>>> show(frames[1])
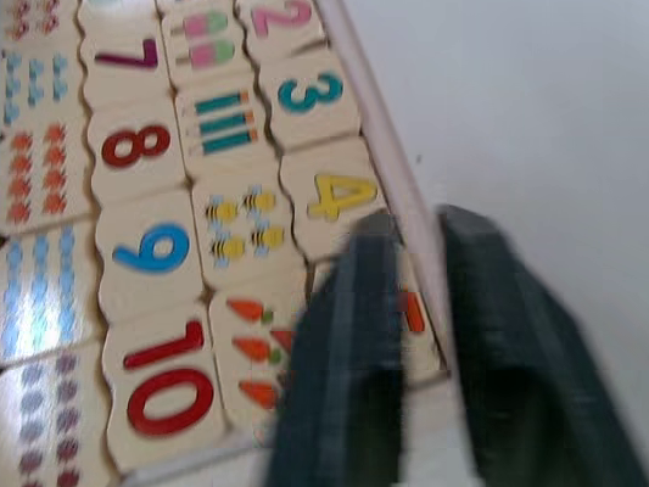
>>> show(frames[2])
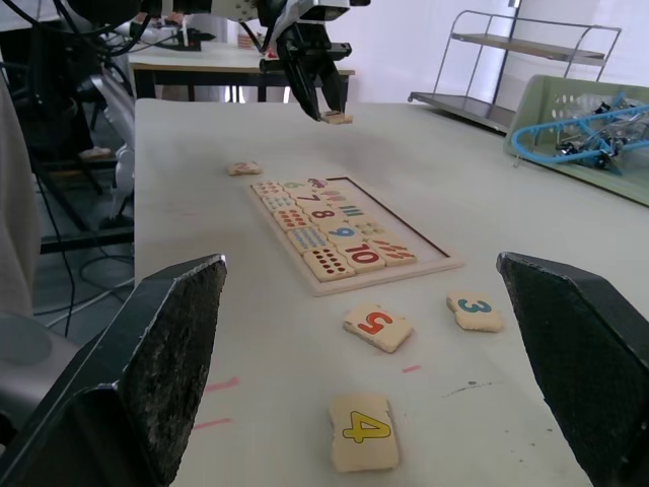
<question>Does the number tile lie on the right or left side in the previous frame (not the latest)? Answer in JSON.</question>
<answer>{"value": "left"}</answer>
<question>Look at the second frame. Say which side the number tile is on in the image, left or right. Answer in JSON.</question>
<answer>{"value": "right"}</answer>
